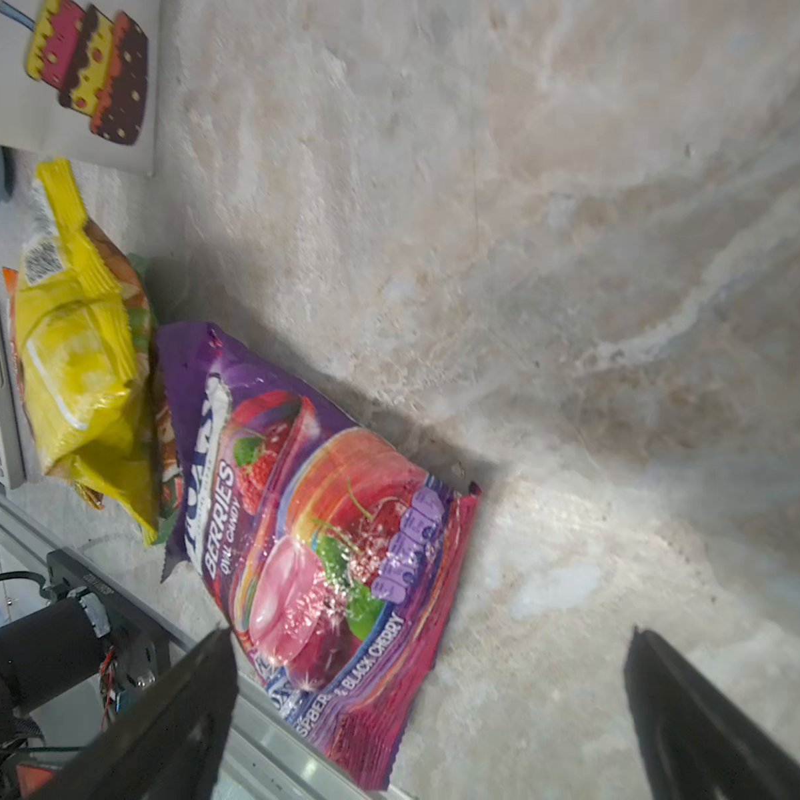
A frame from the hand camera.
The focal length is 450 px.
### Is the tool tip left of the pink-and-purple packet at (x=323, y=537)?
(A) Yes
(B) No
(B) No

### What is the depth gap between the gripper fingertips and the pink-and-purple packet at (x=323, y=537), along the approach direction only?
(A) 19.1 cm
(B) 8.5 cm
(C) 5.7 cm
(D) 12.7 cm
(C) 5.7 cm

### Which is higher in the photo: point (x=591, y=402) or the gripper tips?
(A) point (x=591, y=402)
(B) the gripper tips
(A) point (x=591, y=402)

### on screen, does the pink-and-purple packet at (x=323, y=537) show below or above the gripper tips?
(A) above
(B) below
(A) above

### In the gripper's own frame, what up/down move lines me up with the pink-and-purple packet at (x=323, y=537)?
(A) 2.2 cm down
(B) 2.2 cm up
(A) 2.2 cm down

